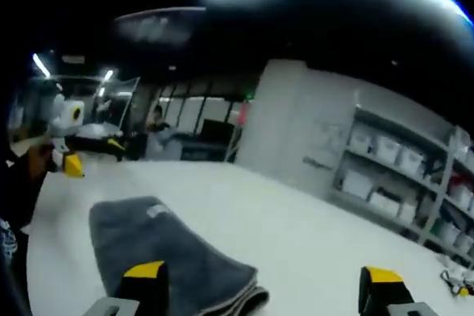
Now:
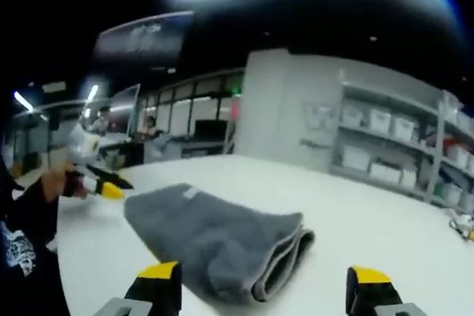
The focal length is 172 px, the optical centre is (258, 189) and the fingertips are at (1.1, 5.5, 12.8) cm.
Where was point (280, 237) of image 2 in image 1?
[223, 295]
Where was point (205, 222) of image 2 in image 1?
[155, 254]
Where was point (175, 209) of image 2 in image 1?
[132, 229]
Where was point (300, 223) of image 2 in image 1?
[252, 280]
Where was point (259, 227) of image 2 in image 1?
[208, 274]
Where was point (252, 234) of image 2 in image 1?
[198, 281]
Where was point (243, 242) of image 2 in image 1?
[186, 287]
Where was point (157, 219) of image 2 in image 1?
[111, 238]
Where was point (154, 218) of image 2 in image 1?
[109, 234]
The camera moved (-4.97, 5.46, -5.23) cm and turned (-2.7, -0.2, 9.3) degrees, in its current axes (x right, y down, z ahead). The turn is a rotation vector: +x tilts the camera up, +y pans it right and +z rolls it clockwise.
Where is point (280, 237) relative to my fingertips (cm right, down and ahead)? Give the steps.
In image 1: (223, 295)
Lens distortion: too large to triangulate
Depth by eye ≈ 21.9 cm
Right of the camera ≈ 2.9 cm
Down from the camera ≈ 6.3 cm
From the fingertips = (right, down, depth) - fingertips = (2.9, 6.3, 21.9) - (1.1, 5.5, 12.8) = (1.8, 0.8, 9.1) cm
Between the fingers? no
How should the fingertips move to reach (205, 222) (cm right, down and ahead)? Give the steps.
In image 1: (155, 254)
Lens distortion: too large to triangulate
Depth by eye ≈ 26.1 cm
Right of the camera ≈ -8.4 cm
Down from the camera ≈ 5.3 cm
From the fingertips = (right, down, depth) - fingertips = (-8.4, 5.3, 26.1) - (1.1, 5.5, 12.8) = (-9.5, -0.2, 13.3) cm
Between the fingers? no
